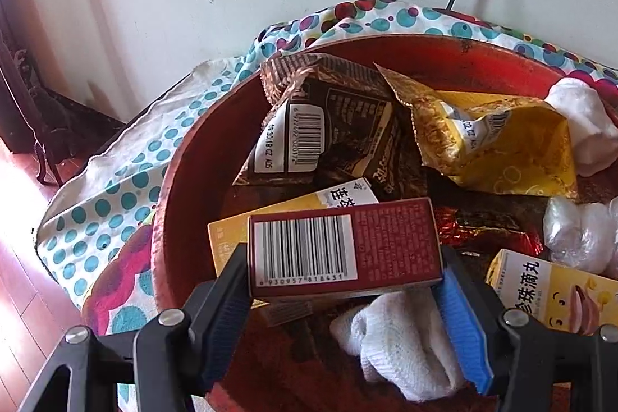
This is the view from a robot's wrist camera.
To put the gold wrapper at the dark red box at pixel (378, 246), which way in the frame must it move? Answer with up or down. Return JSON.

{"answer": "down"}

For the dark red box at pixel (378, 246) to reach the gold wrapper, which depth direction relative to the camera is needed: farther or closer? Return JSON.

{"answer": "farther"}

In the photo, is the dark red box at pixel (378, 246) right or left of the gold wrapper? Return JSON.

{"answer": "left"}

